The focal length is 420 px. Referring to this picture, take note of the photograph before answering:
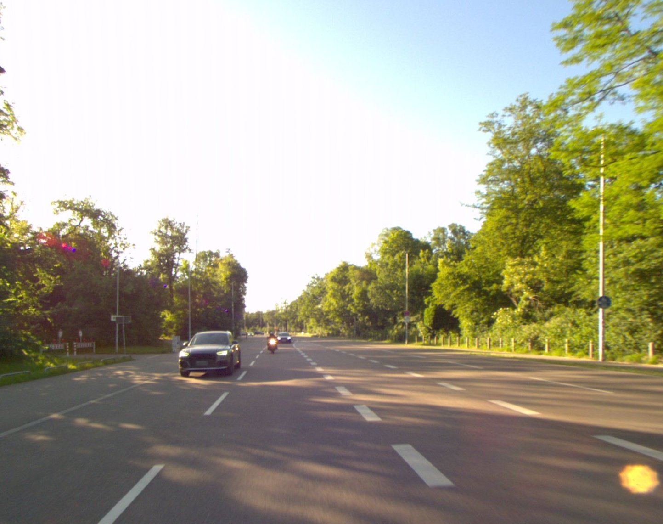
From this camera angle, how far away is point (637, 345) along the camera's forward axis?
1899 centimetres

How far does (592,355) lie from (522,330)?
6.83 meters

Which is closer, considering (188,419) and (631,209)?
(188,419)

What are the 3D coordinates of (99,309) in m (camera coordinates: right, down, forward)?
(-19.86, 4.00, 33.63)

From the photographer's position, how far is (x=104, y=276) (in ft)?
121

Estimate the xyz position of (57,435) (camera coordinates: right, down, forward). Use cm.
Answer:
(-470, 292, 631)

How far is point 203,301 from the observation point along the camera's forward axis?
59.9m

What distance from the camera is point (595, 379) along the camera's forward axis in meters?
12.4

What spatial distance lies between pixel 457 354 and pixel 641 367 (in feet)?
26.6

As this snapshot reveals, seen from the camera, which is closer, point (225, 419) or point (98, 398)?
point (225, 419)

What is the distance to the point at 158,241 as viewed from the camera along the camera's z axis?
76.2 m

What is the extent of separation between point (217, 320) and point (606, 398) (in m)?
59.7

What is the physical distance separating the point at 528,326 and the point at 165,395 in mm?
25045

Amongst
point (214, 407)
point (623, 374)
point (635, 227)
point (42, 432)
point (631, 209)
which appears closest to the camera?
point (42, 432)

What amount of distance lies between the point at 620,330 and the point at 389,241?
5680cm

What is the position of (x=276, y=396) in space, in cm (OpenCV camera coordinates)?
(-145, 343, 1022)

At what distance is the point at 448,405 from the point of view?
8.71m

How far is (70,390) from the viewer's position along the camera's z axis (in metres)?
11.9

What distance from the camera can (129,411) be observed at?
838 centimetres

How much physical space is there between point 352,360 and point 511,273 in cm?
1683

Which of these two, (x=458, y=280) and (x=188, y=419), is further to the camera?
(x=458, y=280)

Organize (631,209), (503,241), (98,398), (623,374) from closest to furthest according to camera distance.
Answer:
1. (98,398)
2. (623,374)
3. (631,209)
4. (503,241)

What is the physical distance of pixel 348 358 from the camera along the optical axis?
2125 centimetres
